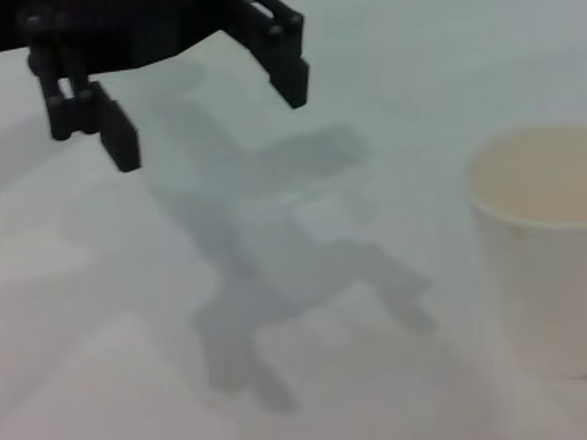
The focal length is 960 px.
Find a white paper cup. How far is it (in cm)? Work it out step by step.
Position in the image: (560, 195)
Edge pixels: (565, 128), (565, 377)
Span in the image = 377 - 128 = 249 px
Real span ≈ 10.1 cm
Distance from the camera = focal length × real span / span in the image = 960 × 10.1 / 249 = 38.9 cm
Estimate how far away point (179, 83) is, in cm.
66.8
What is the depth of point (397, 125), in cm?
58.7
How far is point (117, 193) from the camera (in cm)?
55.3
